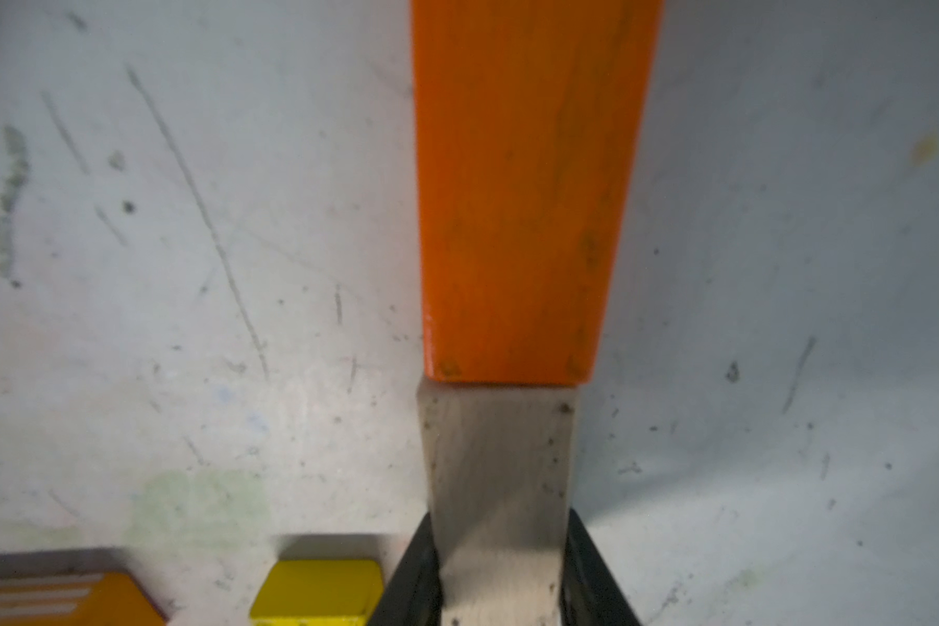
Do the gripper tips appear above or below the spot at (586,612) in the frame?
above
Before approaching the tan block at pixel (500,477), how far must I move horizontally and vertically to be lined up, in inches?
right 0.0 inches, up 1.3 inches
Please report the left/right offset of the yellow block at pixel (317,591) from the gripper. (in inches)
left 1.8 inches
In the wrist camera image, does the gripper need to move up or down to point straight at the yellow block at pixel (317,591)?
down
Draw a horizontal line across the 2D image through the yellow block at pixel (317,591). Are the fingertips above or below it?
above
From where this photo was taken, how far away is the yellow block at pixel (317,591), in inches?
approximately 3.7 inches
